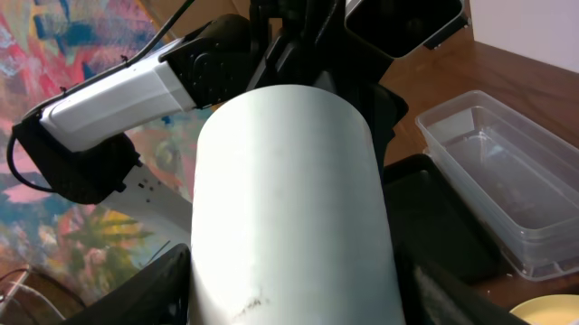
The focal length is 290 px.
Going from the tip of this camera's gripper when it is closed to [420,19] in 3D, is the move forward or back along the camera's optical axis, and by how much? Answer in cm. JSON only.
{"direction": "forward", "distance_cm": 4.8}

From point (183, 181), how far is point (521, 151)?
37.64 inches

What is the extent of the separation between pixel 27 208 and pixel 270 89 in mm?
1439

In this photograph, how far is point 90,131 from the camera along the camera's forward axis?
1.054 feet

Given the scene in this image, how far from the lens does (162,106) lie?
28.7cm

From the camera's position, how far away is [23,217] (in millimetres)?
1134

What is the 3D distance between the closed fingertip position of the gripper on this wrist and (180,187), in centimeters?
105.5

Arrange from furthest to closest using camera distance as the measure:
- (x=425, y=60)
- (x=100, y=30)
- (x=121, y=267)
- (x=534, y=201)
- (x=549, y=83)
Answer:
(x=121, y=267) > (x=425, y=60) > (x=100, y=30) > (x=549, y=83) > (x=534, y=201)

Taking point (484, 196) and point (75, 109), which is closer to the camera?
point (75, 109)

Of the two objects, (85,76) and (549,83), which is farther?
(85,76)

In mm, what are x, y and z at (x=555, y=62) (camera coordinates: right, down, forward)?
(600, -221, 652)

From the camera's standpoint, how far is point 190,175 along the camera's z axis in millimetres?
1044

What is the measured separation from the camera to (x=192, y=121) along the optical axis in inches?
37.37

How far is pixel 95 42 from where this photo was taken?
0.774 meters

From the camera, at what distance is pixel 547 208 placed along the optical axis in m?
0.442

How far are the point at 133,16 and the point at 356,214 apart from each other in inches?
34.85

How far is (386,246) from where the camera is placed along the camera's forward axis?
87 millimetres

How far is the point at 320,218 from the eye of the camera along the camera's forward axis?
0.078 m

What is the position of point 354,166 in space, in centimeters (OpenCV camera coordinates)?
(2.1, 0.2, 9.2)

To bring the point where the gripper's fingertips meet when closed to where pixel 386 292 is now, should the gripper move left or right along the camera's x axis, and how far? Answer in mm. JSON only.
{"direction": "right", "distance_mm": 27}

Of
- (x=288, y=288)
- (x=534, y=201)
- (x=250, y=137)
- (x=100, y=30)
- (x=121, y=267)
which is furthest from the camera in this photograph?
(x=121, y=267)

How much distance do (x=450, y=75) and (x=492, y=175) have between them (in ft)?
1.323

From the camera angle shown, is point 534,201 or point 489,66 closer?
point 534,201

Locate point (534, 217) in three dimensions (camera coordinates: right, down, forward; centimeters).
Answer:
(37.7, 8.6, 44.3)

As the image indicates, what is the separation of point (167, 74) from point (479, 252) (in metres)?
0.492

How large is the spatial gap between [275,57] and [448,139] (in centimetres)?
56.8

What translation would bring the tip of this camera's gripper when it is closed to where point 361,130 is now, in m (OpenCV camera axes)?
(0.027, -0.046, 0.012)
